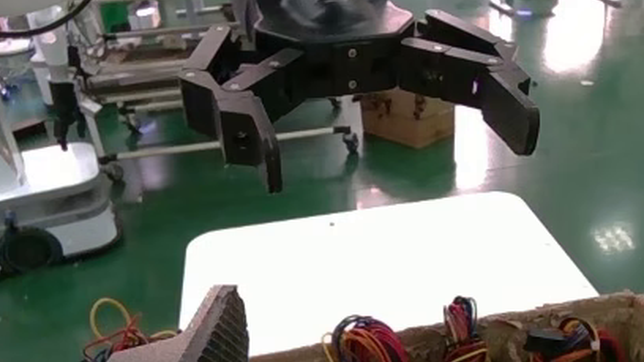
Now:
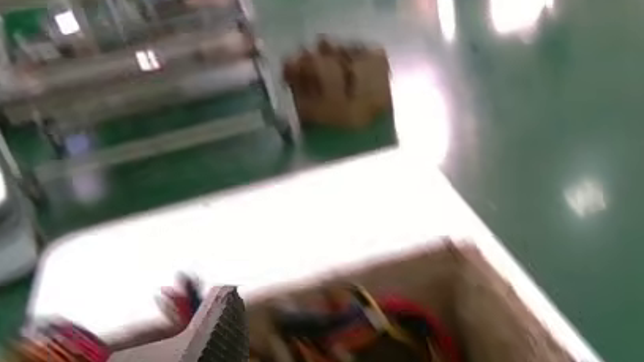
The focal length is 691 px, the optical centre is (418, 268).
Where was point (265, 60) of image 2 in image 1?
hidden
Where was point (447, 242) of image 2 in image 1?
[628, 291]
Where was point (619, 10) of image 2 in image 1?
out of view
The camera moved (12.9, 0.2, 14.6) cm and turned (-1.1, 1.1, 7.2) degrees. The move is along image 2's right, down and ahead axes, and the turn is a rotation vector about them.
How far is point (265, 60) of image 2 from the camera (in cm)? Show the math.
In image 1: hidden, so can't triangulate
Depth by eye ≈ 303.7 cm
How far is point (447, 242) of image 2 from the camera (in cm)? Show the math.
In image 1: (628, 291)
Lens distortion: small
Corrected for the turn = (628, 291) rotated by (1.1, -1.1, -7.2) degrees = (614, 252)
Shift in x = 614 − 447 = 167 px
Pixels from centre = 614 − 418 = 196 px
Depth = (focal length × move right − pixels from centre × move ahead) / shift = (691 × 12.9 − 196 × 14.6) / 167 = (8913.9 − 2861.6) / 167 = 6052.3 / 167 = 36.2 cm
